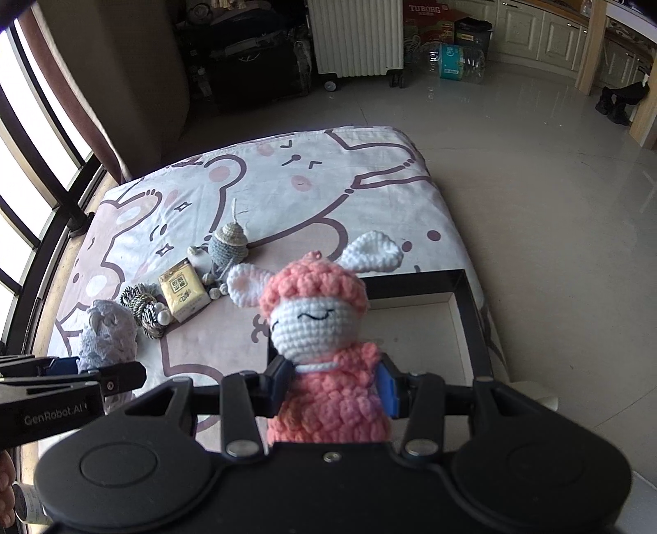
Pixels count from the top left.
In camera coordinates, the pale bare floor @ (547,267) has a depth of 55.5 centimeters.
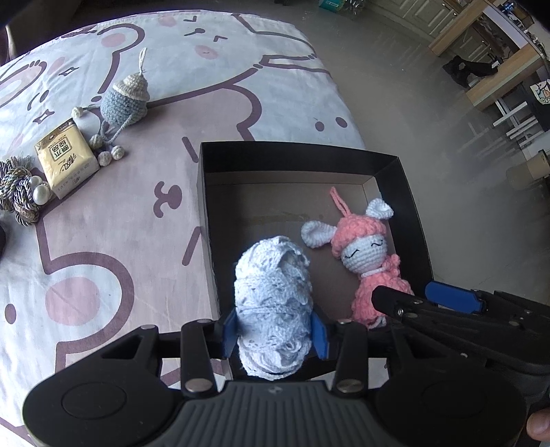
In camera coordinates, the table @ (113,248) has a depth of 19.9 centimeters.
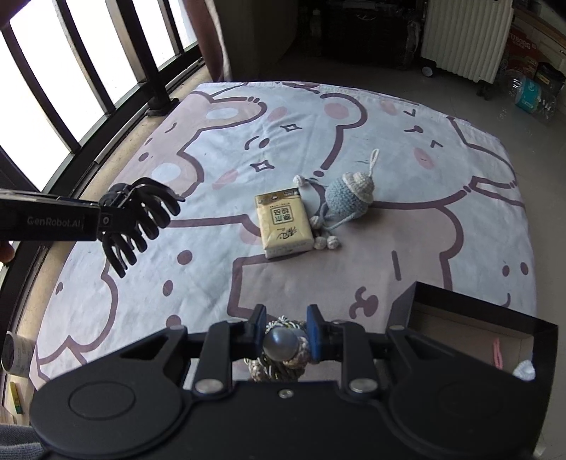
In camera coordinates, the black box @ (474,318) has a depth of 22.0 centimeters.
